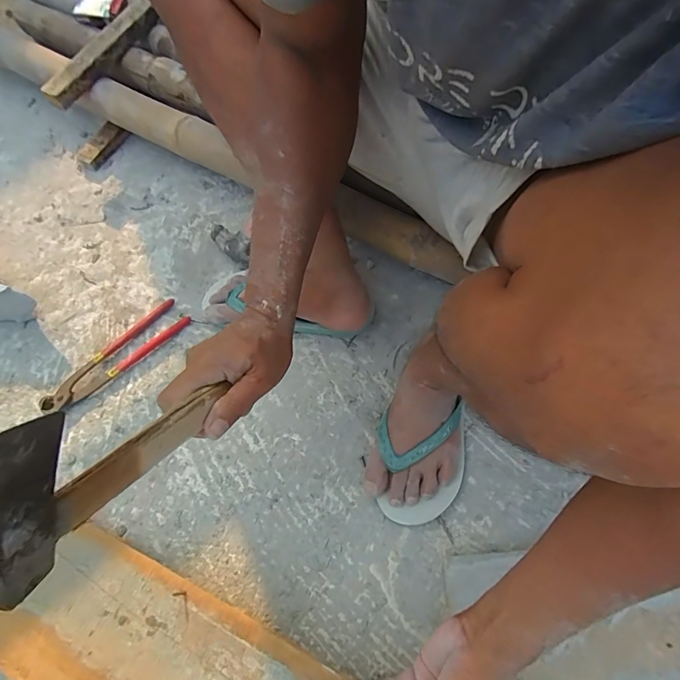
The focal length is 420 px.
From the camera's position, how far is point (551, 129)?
21.3 centimetres

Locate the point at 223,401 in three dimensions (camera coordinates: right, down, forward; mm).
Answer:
(-96, 53, 343)

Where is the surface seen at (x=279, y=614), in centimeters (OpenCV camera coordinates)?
(-7.4, 33.7, 48.3)

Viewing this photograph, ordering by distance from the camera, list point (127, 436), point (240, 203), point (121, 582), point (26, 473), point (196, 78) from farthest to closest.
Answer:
1. point (240, 203)
2. point (127, 436)
3. point (196, 78)
4. point (121, 582)
5. point (26, 473)

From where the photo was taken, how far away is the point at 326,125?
38.8cm

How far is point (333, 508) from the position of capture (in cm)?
53.9

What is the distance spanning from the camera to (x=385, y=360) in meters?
0.635

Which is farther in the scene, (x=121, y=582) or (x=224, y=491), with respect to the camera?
(x=224, y=491)

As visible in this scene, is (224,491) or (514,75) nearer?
(514,75)

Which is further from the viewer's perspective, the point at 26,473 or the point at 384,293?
the point at 384,293

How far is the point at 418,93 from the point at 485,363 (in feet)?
0.662

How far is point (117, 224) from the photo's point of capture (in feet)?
2.478

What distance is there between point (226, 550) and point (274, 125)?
0.482 meters

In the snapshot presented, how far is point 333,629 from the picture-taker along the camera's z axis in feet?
1.560

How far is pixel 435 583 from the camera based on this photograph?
0.500m

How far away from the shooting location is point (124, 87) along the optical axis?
0.786 m

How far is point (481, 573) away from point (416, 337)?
0.333 meters

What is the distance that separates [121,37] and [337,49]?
2.069 feet

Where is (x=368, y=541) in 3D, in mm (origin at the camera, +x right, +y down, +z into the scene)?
(36, 261, 519)

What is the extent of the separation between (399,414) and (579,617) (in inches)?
10.58

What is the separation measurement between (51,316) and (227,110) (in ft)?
1.408

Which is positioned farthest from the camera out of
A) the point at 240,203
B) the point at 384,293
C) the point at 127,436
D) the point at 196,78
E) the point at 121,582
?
the point at 240,203

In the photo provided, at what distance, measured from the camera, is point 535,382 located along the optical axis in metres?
0.180
